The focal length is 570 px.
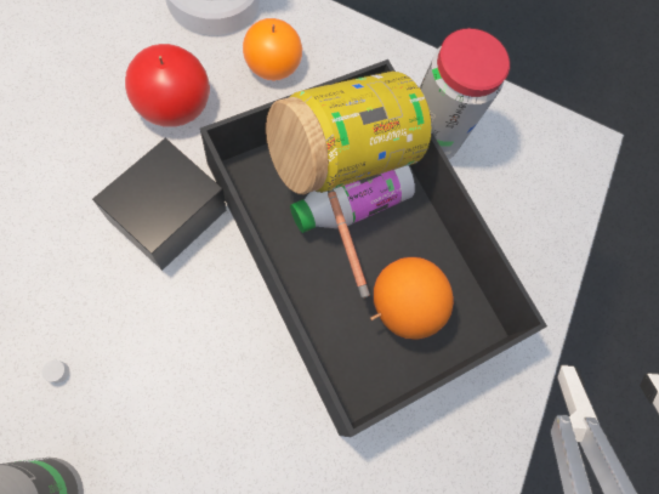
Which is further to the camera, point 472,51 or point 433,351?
point 433,351

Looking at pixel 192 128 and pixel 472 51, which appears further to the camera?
pixel 192 128

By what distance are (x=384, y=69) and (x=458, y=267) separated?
21.6 cm

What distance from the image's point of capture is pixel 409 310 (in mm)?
492

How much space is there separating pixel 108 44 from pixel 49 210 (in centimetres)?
19.6

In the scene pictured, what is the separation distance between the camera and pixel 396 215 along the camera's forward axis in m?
0.593

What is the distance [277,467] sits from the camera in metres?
0.511

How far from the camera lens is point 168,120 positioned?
556 mm

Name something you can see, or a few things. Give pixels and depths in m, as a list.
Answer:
- bottle (354,200): 0.539 m
- jar (462,85): 0.480 m
- pen (348,244): 0.520 m

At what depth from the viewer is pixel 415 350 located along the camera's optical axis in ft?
1.813

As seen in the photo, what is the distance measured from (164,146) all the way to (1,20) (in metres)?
0.260

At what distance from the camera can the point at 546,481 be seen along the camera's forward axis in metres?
1.176

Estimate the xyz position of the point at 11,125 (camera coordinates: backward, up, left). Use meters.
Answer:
(-0.578, 0.122, 0.318)

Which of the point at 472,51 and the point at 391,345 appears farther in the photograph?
the point at 391,345

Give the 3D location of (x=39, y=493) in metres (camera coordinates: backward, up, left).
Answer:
(-0.399, -0.169, 0.198)

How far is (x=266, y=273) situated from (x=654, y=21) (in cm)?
160.9

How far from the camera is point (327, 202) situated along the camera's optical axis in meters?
0.536

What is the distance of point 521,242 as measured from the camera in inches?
23.75
